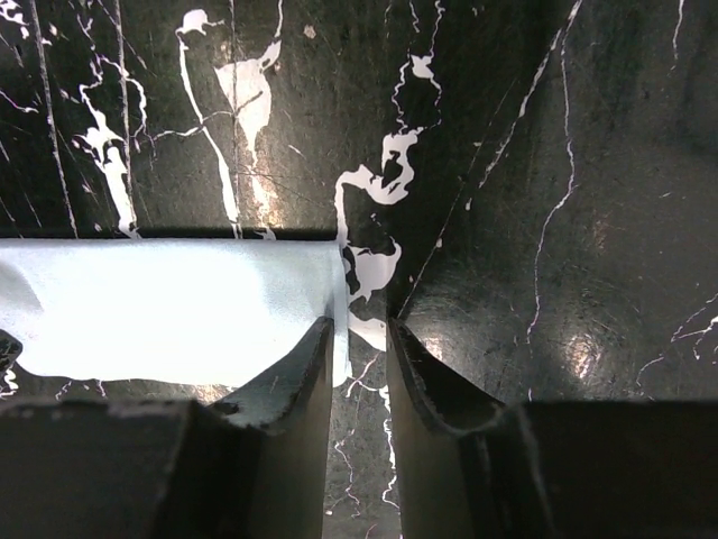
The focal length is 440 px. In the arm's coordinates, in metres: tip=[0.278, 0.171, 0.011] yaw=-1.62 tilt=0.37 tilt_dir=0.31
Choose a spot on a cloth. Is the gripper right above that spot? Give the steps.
Cloth: at (175, 311)
Where the gripper would land: (359, 324)
Error right in the image ≈ -0.065 m
Error up in the image ≈ 0.003 m
Image right, in the arm's axes = (cos(yaw), sin(yaw)) = (cos(-1.62), sin(-1.62)) = (-0.049, -0.999)
Image up, in the arm's axes = (-sin(yaw), cos(yaw)) = (0.999, -0.049)
Move = error right * image right + error up * image up = -0.065 * (-0.049, -0.999) + 0.003 * (0.999, -0.049) = (0.006, 0.065) m
Target = tip + move = (0.278, 0.171) + (0.006, 0.065) = (0.284, 0.236) m
Distance to move = sqrt(0.006^2 + 0.065^2) = 0.065 m
Lined up (within 0.02 m)? 0.065 >= 0.02, so no
